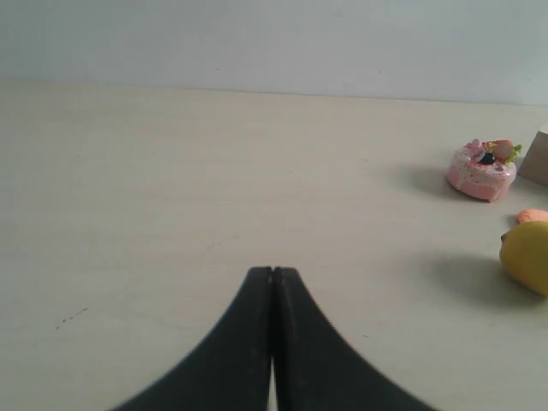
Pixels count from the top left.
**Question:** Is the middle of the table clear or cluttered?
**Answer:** Clear

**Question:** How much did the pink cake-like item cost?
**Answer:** Can't tell from the photo

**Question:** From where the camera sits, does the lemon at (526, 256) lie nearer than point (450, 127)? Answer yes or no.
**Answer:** yes

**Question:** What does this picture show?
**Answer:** A dark gripper points over a mostly bare, pale wooden table, with a small pink cake-like item, a yellow fruit-like object and a couple of partly visible things at the right edge.

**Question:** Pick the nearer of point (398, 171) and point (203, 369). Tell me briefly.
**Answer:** Point (203, 369).

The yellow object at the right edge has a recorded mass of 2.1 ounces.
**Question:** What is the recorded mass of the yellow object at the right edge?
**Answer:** Its recorded mass is 2.1 ounces.

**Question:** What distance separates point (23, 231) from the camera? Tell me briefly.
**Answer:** Somewhere near 34.5 centimeters.

